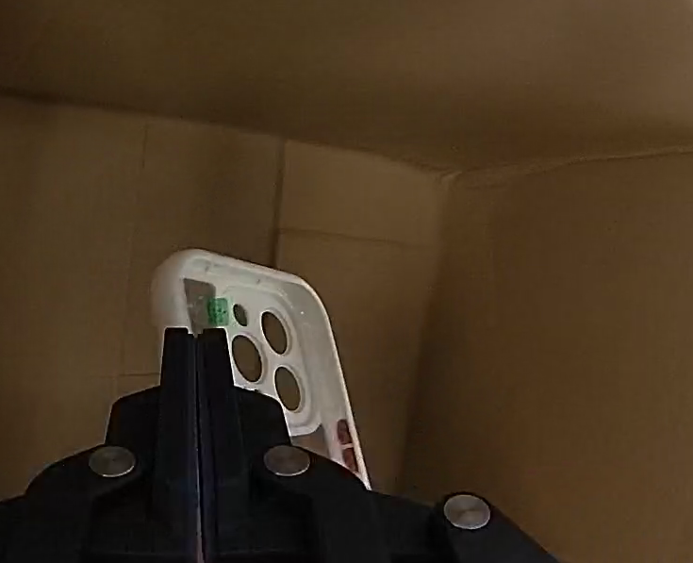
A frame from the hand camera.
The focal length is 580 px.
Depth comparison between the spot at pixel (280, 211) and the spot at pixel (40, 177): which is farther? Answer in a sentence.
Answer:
Checking the spot at pixel (280, 211) against the spot at pixel (40, 177), the farther from the camera turns out to be the spot at pixel (280, 211).
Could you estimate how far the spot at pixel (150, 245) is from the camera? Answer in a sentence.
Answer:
The distance from the camera to the spot at pixel (150, 245) is 0.359 metres.
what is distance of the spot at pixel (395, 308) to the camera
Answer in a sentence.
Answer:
The distance from the camera to the spot at pixel (395, 308) is 0.510 metres.
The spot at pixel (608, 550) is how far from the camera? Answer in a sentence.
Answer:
The camera depth at the spot at pixel (608, 550) is 0.396 metres.
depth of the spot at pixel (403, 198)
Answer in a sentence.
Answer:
In this image, the depth of the spot at pixel (403, 198) is roughly 0.501 metres.
